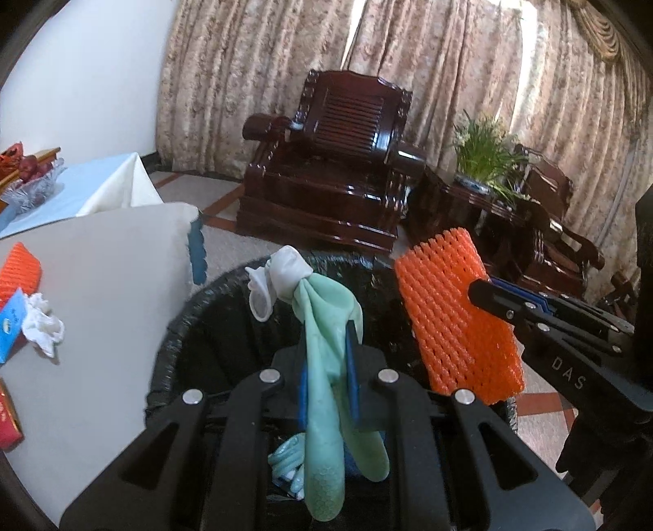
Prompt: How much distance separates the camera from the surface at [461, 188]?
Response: 114.7 centimetres

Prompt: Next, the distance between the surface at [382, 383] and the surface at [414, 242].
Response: 147.8 centimetres

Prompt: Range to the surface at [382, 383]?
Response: 7.4 centimetres

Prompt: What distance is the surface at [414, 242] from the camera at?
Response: 145.1 centimetres

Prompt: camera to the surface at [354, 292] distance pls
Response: 31.3 centimetres

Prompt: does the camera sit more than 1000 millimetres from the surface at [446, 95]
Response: yep

